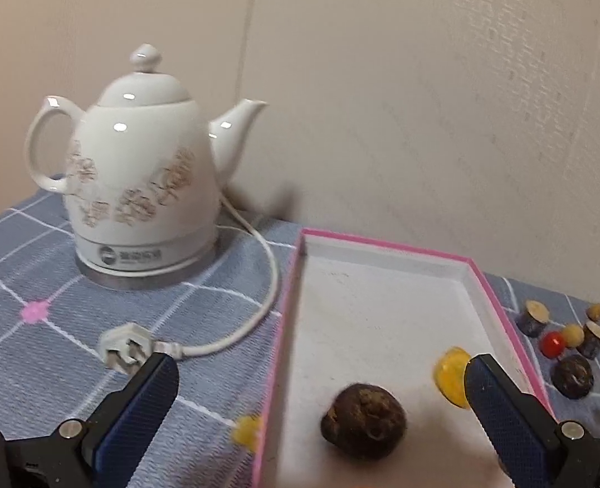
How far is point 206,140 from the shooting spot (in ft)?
0.888

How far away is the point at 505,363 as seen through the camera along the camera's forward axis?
0.235 m

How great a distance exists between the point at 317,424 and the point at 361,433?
0.036 metres

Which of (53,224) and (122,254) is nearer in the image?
(122,254)

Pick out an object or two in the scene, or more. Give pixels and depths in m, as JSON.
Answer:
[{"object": "white kettle", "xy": [139, 189], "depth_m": 0.235}, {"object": "yellow fruit", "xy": [452, 376], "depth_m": 0.204}, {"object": "dark brown fruit", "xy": [362, 420], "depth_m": 0.166}]

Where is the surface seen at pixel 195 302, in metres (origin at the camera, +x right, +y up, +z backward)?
(-0.086, -0.047, -0.270)

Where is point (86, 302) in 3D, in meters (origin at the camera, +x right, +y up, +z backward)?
(-0.182, -0.047, -0.247)

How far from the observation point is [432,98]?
32.3 cm

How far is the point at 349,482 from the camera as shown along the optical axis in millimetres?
155

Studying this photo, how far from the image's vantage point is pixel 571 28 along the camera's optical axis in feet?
0.759

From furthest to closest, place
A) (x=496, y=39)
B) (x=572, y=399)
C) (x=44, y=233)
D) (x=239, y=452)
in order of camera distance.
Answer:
(x=44, y=233), (x=496, y=39), (x=572, y=399), (x=239, y=452)

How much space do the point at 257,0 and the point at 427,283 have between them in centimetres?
36.7

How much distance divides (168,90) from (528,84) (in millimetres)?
360

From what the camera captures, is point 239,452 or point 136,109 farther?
point 136,109

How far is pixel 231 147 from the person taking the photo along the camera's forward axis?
0.287m

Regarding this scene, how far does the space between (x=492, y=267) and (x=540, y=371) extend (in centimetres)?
17.6

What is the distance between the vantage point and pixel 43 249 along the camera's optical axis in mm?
295

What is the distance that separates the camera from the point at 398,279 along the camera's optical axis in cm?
33.7
